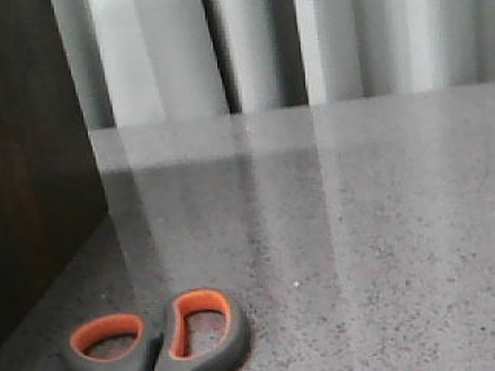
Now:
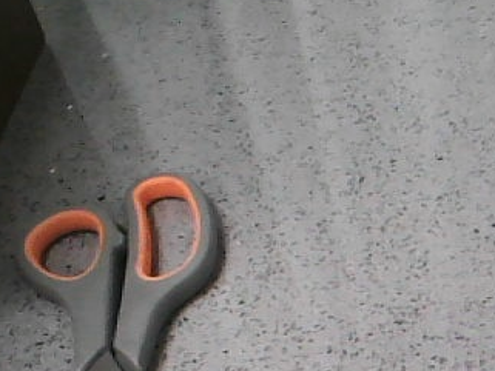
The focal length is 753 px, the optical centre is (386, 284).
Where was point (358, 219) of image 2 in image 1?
[374, 322]
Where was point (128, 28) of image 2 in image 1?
[184, 203]
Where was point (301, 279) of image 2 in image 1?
[319, 365]
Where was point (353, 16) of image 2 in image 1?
[379, 191]
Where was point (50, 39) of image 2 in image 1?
[115, 211]
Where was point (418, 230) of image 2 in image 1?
[429, 328]
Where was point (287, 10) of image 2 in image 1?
[322, 188]
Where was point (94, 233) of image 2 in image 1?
[134, 334]
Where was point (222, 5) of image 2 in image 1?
[266, 187]
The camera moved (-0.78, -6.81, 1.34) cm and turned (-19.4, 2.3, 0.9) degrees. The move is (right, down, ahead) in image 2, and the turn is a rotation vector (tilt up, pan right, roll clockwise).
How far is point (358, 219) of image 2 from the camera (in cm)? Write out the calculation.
Match in image 1: (374, 322)
Lens distortion: small
Corrected for the turn = (374, 322) rotated by (19.4, -2.3, -0.9) degrees = (341, 61)
Parallax in y = 61 − 219 = -158 px
Pixels from centre = 61 − 284 = -223 px
Depth = (focal length × move down − pixels from centre × move ahead) ÷ parallax = (753 × (-6.81) − (-223) × 1.34) ÷ (-158) = (-5127.93 − (-298.82)) ÷ (-158) = -4829.11 ÷ (-158) = 30.6 cm
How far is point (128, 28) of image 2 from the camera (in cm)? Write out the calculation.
Match in image 1: (184, 203)
Lens distortion: small
Corrected for the turn = (184, 203) rotated by (19.4, -2.3, -0.9) degrees = (125, -75)
Parallax in y = -75 − 28 = -103 px
Pixels from centre = -75 − 284 = -359 px
Depth = (focal length × move down − pixels from centre × move ahead) ÷ parallax = (753 × (-6.81) − (-359) × 1.34) ÷ (-103) = (-5127.93 − (-481.06)) ÷ (-103) = -4646.87 ÷ (-103) = 45.1 cm
